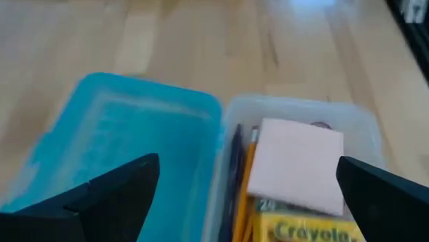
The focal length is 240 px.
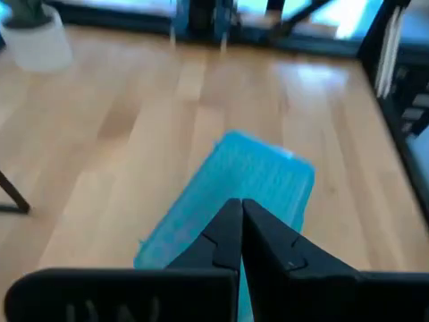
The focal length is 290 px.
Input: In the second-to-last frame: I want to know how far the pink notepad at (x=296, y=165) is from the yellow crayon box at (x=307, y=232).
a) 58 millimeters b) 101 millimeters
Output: a
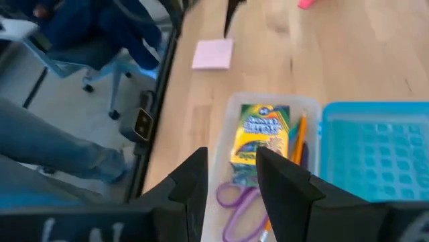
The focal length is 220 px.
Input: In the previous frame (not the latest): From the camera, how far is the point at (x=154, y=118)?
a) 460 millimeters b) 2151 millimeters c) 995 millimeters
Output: a
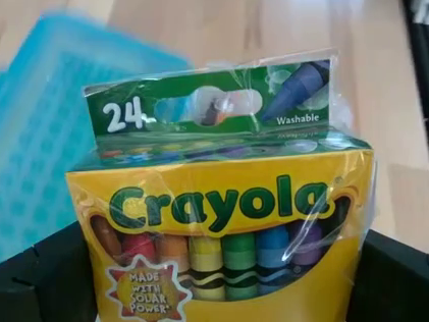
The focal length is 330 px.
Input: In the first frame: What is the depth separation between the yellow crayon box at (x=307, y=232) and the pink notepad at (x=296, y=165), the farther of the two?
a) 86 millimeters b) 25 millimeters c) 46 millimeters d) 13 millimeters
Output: c
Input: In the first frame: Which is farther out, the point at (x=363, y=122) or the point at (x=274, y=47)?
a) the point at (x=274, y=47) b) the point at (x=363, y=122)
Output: a
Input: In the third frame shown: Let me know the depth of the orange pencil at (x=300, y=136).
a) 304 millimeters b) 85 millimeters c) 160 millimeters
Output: a
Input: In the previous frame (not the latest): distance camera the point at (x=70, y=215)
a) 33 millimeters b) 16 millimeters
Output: a
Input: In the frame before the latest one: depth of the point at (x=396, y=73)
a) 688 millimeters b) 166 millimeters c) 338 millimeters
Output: c
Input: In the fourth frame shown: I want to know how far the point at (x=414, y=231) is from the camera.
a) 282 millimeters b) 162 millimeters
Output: a
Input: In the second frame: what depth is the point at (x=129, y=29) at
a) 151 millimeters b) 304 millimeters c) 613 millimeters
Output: c
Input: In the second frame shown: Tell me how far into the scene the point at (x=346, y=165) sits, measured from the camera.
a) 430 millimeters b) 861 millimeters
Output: a
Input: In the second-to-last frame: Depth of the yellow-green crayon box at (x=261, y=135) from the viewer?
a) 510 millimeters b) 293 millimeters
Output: b
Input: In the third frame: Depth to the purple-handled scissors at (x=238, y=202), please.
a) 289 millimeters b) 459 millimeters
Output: a
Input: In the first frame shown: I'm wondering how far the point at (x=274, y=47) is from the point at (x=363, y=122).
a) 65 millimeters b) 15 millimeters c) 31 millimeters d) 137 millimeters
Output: d
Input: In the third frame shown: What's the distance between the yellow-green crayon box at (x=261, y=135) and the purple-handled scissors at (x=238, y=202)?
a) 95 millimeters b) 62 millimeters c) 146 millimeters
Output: a
